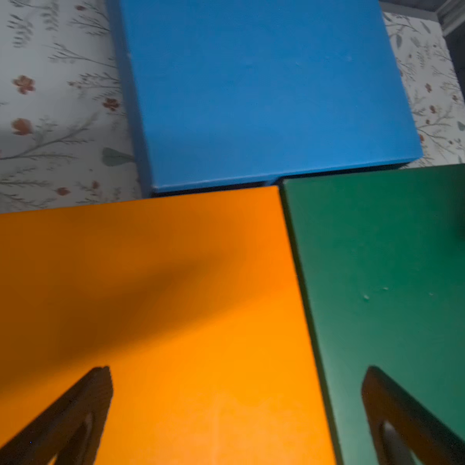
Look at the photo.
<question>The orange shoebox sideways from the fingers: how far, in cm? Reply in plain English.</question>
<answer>About 4.4 centimeters to the left.</answer>
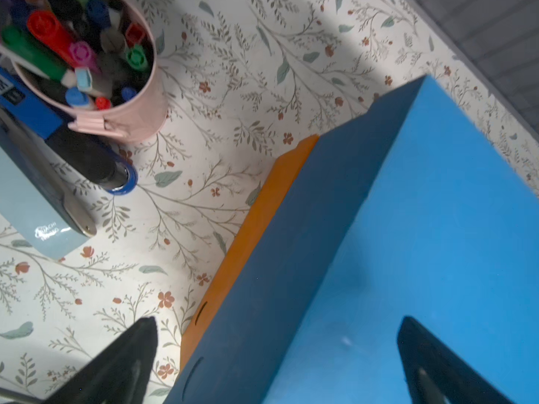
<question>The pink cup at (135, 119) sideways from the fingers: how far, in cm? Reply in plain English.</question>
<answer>About 12.5 centimeters to the left.</answer>
